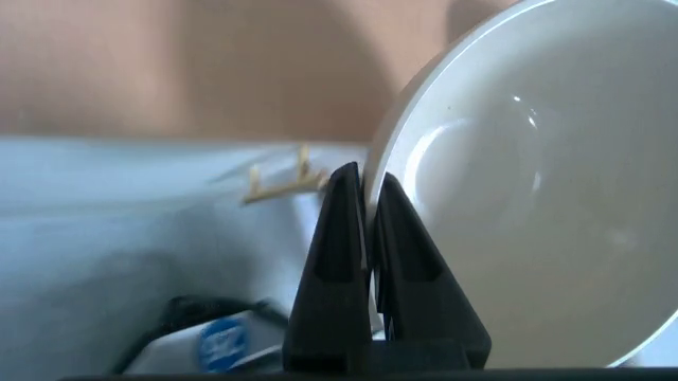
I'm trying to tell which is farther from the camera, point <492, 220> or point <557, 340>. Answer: Point <492, 220>.
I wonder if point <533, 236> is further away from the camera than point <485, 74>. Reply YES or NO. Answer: YES.
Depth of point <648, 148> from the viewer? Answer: About 0.166 metres.
